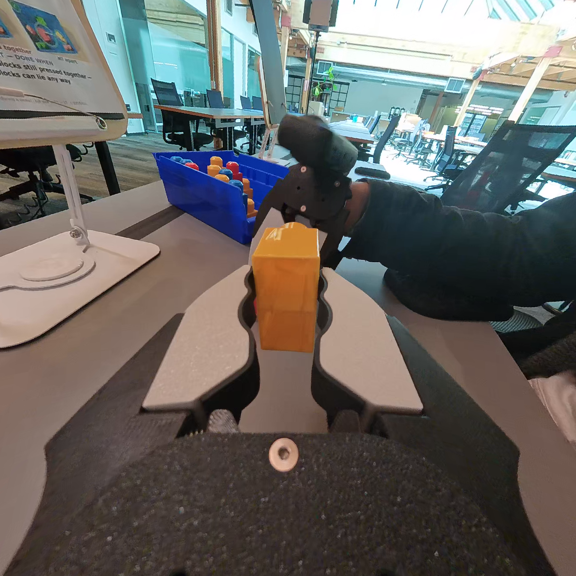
Depth of the black sleeve located at (436, 243) from the viewer? Use centimetres. Answer in JSON. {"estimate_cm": 30.8}
Camera-to-blue bin located at (205, 193) range? Use centimetres. Answer in JSON. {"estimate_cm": 43.9}
Depth of the point at (293, 219) from the viewer? Use centimetres. Answer in JSON. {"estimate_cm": 27.7}
